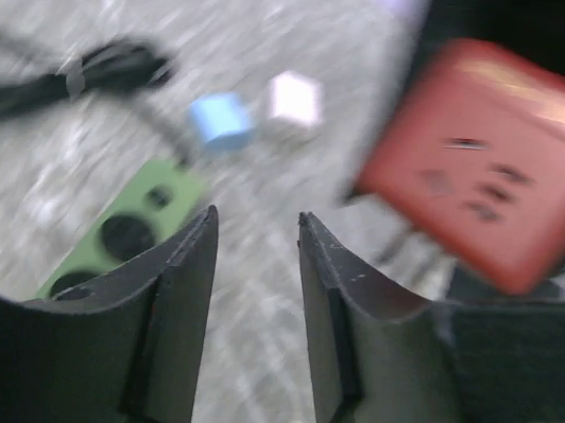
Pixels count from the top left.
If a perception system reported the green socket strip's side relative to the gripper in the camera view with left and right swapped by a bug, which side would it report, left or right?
Right
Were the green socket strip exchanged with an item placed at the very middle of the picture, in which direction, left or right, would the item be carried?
Left
